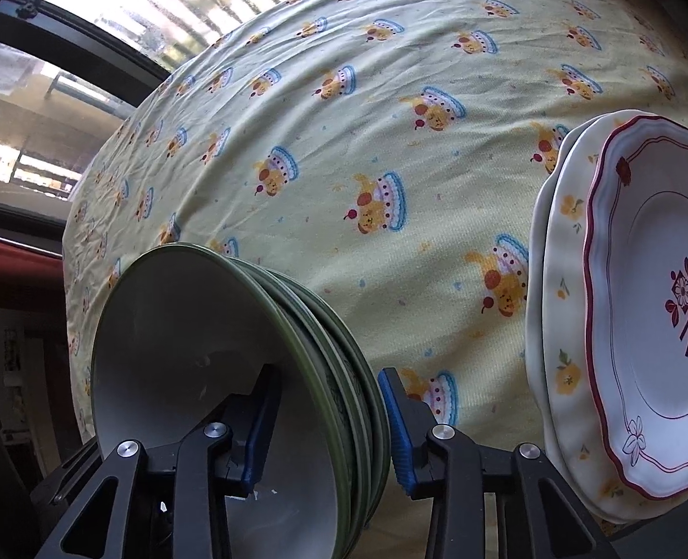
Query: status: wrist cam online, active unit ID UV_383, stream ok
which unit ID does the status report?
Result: UV_383
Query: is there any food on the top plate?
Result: No, the visible part of the top plate has no food on it.
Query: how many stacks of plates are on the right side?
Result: There is one stack of plates on the right.
Query: From this vantage point, how far off is point column 142, row 130, in centimeters? Tell me briefly.
Result: 30.2 cm from the camera.
Query: Please tell me the depth of the yellow patterned tablecloth at column 355, row 139 as seen from the camera. [centimeters] Tell me briefly.
Result: The depth is 17.6 cm.
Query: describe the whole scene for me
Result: A gripper with dark jaws and blue inner pads is at a stack of green-rimmed bowls on a pale yellow cloth printed with small cartoon figures. A stack of light plates, the top one with a red rim and red floral design, sits on the right. Bright window-like areas show at the upper left.
